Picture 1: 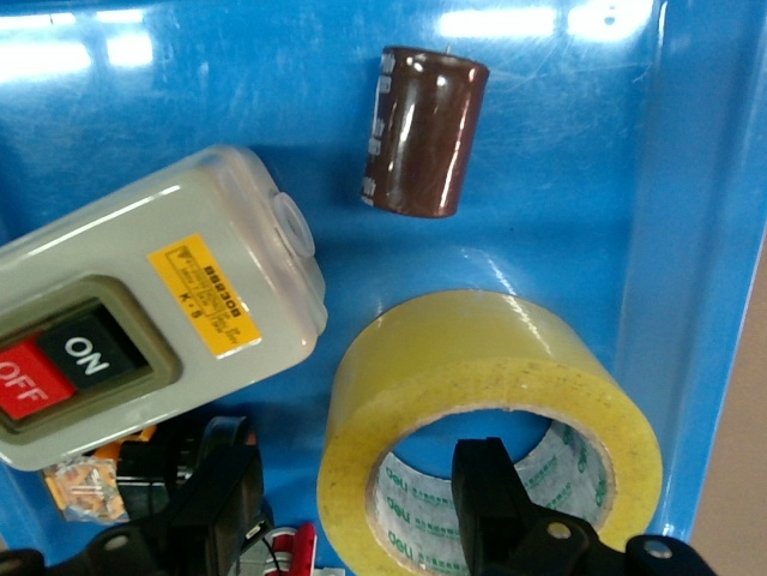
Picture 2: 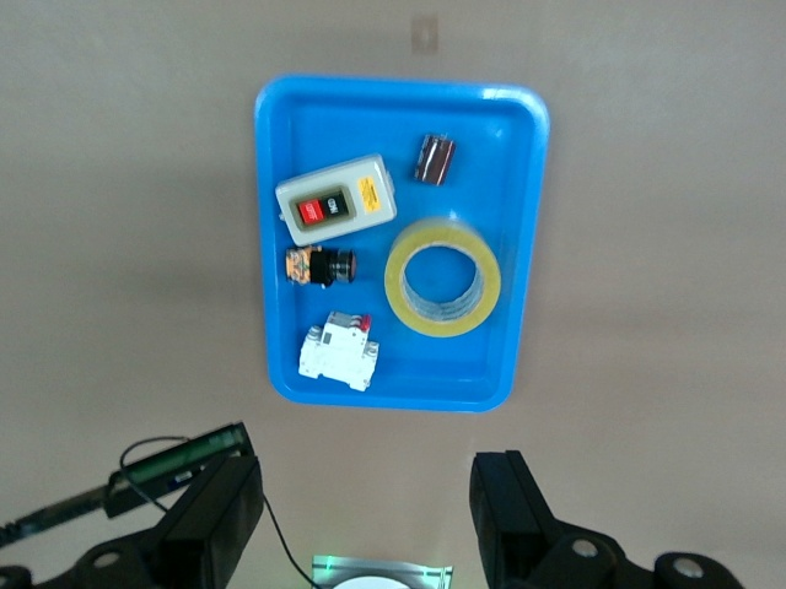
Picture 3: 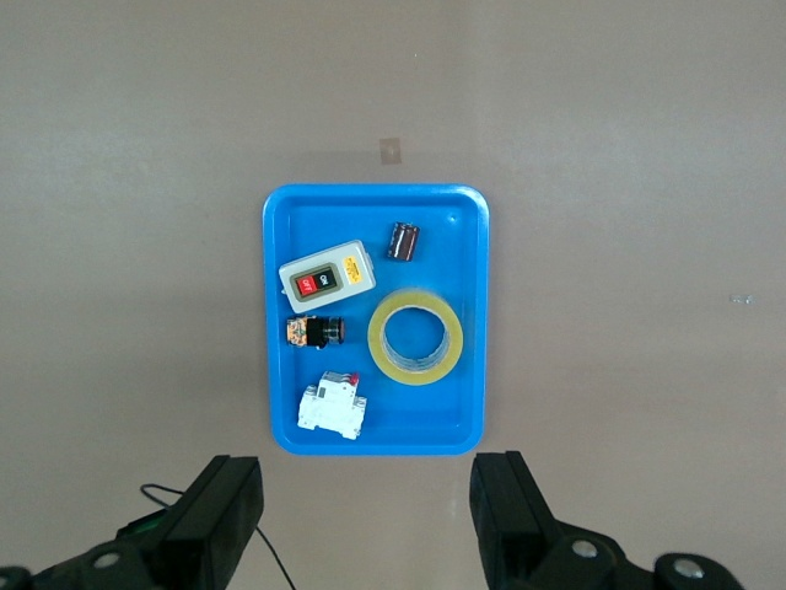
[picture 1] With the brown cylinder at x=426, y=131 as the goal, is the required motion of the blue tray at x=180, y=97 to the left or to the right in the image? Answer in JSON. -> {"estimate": "right"}
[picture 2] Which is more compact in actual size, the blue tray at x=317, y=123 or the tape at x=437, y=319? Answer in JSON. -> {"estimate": "tape"}
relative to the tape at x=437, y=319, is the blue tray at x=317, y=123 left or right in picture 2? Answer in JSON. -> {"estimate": "left"}
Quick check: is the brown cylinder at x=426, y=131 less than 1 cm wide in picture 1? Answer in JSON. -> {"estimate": false}
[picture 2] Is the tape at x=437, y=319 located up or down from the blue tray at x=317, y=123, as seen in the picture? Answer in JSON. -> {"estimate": "down"}
